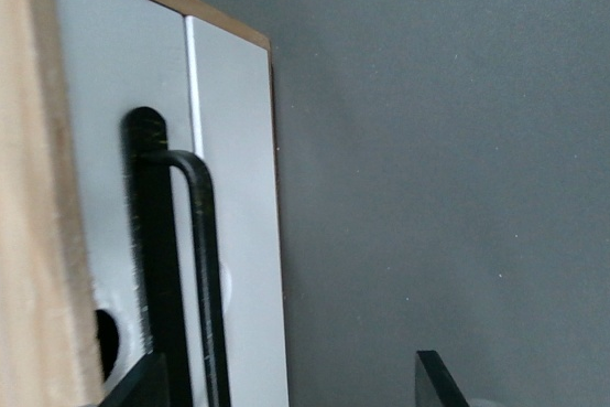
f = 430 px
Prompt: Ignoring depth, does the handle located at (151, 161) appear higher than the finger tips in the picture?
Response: yes

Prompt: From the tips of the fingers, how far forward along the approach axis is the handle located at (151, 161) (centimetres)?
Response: 4.5

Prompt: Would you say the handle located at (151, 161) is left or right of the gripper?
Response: left

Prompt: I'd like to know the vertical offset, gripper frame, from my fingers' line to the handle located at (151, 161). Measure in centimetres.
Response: up 8.6

